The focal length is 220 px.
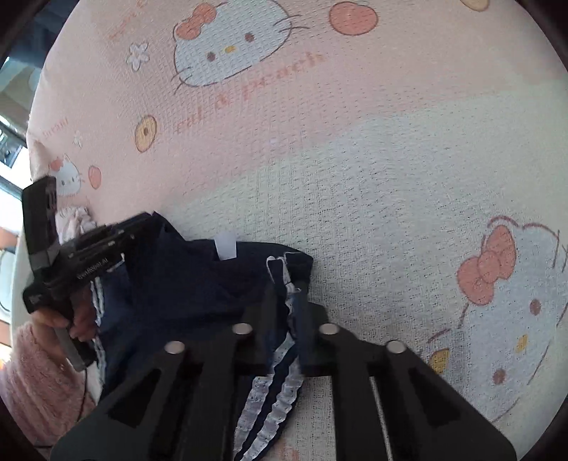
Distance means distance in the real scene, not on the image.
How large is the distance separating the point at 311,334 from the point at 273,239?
4.02 inches

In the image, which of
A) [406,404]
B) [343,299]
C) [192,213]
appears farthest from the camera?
[192,213]

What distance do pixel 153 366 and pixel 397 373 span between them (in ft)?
0.25

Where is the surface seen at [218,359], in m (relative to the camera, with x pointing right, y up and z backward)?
(-0.021, -0.040, -0.060)

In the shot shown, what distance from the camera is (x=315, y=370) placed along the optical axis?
0.07 m

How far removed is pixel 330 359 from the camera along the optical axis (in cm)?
6.6

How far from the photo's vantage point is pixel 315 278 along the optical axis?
148 millimetres

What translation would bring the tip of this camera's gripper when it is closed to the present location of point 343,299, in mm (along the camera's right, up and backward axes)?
(39, -4, -6)

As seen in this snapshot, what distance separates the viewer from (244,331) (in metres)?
0.08

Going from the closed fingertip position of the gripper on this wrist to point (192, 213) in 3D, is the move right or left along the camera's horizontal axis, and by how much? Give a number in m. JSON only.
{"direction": "left", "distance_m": 0.100}

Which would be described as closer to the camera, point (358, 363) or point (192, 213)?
point (358, 363)

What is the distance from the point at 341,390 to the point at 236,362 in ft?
0.12

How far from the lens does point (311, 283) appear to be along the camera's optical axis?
0.487 ft

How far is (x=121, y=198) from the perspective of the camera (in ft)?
1.03

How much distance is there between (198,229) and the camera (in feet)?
0.71

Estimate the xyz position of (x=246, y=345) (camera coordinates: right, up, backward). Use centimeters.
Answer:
(-1.3, -4.0, -7.3)

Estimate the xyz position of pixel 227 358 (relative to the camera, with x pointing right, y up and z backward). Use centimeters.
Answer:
(-1.8, -4.0, -6.2)

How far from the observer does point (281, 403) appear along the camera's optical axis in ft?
0.39

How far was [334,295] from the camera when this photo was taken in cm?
13.9

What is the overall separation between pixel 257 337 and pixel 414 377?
60 millimetres

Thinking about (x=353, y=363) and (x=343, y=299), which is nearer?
(x=353, y=363)

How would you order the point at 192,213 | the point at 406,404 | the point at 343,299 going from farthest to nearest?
the point at 192,213 > the point at 343,299 > the point at 406,404

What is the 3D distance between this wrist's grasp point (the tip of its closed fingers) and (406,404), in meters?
0.10

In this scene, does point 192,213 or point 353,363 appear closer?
point 353,363

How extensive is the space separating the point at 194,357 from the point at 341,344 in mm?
51
